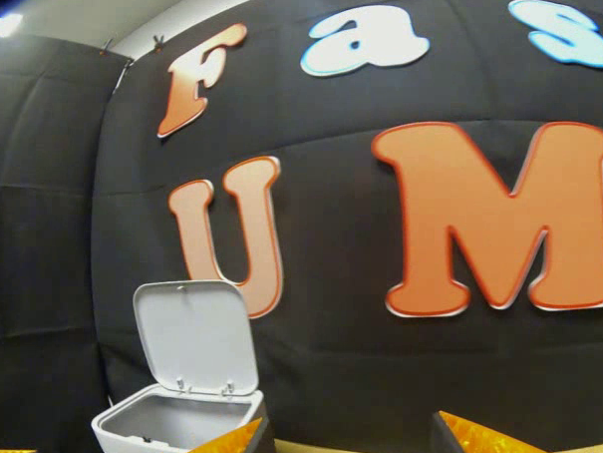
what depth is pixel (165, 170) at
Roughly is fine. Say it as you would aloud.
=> Seven hundred sixteen millimetres.
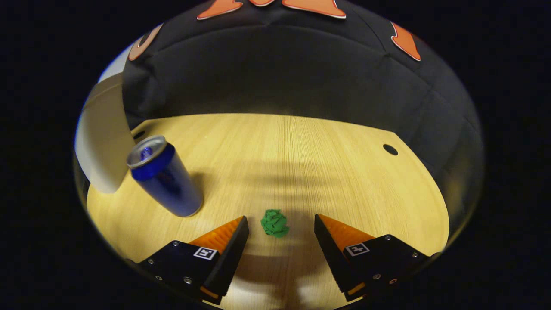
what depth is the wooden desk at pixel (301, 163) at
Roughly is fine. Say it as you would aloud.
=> Two hundred sixty-eight millimetres.
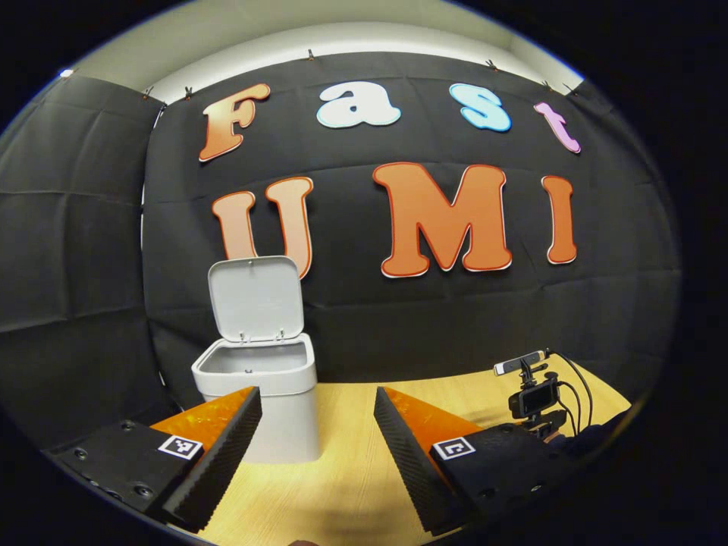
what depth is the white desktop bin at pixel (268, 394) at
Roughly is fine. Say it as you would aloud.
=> Three hundred thirty-seven millimetres.
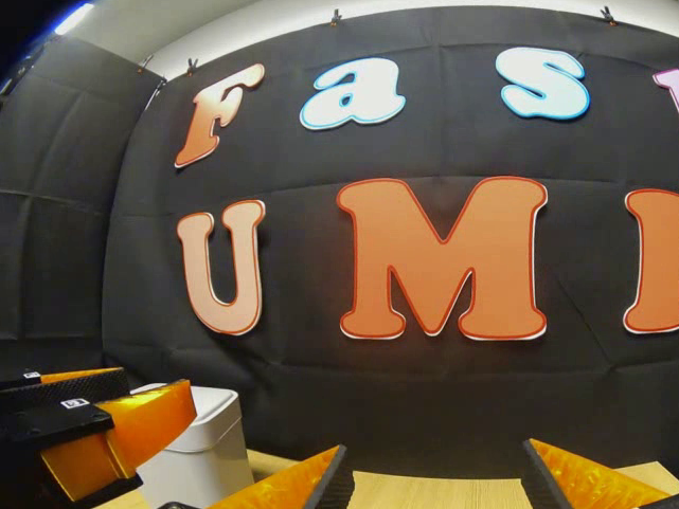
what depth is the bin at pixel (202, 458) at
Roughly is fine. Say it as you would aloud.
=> Three hundred ninety-nine millimetres.
